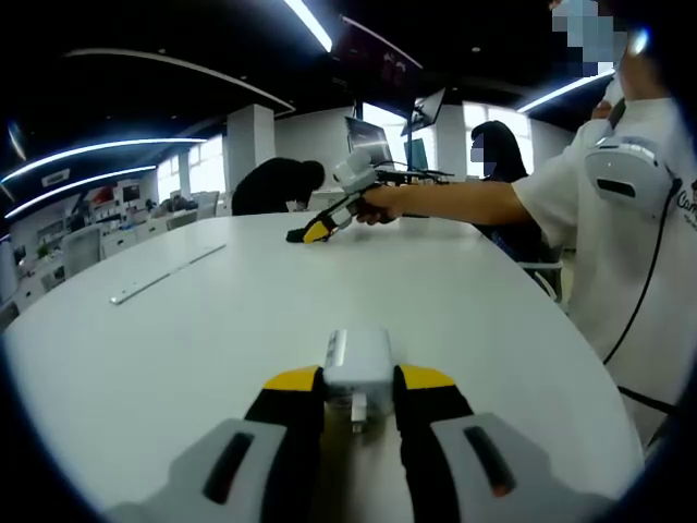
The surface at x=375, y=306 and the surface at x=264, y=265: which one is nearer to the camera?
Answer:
surface at x=375, y=306
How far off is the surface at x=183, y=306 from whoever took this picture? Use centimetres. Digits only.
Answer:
22
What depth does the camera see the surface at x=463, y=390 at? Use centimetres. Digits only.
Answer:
12
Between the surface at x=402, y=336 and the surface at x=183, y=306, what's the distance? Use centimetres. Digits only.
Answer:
25
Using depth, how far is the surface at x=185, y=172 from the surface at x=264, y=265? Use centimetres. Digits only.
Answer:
721
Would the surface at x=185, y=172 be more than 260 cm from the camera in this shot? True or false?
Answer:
true
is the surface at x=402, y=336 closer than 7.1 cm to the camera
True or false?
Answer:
false
